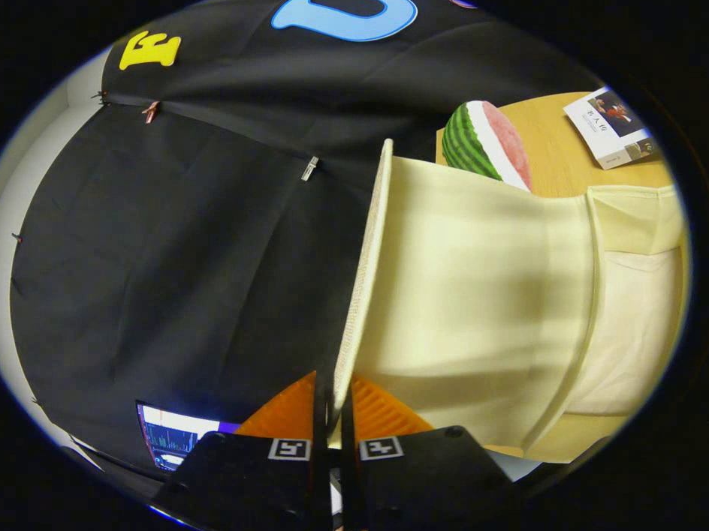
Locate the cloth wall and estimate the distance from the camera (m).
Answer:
(163, 241), 0.533 m

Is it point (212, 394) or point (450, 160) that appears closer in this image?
point (450, 160)

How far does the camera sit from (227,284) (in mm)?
617

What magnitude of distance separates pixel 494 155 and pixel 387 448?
1.379 ft

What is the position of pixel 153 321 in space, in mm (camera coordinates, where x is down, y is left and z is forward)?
(172, 547, 493)

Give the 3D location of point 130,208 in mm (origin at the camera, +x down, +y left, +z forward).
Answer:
(-203, 650, 478)

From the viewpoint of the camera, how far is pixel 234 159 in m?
0.65

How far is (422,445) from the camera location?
0.06 metres

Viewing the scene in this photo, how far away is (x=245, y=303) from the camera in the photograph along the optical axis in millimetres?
634

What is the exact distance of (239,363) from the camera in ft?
1.96

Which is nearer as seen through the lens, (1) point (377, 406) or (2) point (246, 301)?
(1) point (377, 406)

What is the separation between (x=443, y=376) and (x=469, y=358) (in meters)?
0.03

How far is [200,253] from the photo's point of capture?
0.59 m

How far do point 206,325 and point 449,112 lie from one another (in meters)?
0.98

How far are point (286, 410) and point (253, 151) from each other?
84.0cm

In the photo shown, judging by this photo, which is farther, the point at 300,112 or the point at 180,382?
the point at 300,112

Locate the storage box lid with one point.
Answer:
[366,279]

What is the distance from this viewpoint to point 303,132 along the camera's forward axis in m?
0.69

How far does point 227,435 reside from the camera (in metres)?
0.06
